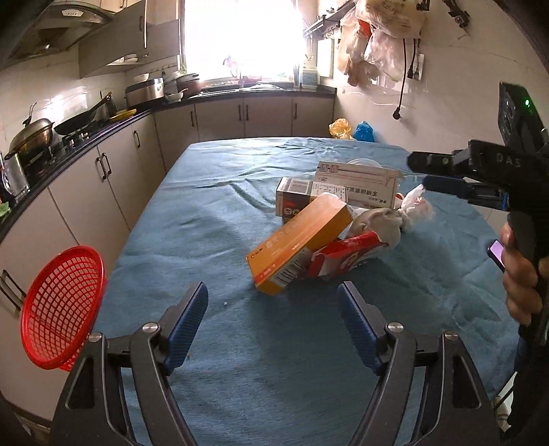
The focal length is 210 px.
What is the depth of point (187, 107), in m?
1.319
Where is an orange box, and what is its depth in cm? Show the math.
Pixel: (284, 256)
Opposite edges: (254, 281), (346, 205)
Span in pixels = √((346 - 254)² + (281 - 205)²) = 119 px
True span ≈ 10.1 cm
Distance from the camera = focal length × true span / span in pixels = 210 × 10.1 / 119 = 17.8 cm
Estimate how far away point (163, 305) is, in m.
0.179
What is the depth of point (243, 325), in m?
0.172
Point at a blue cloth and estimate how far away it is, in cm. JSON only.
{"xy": [273, 371], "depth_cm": 14.0}
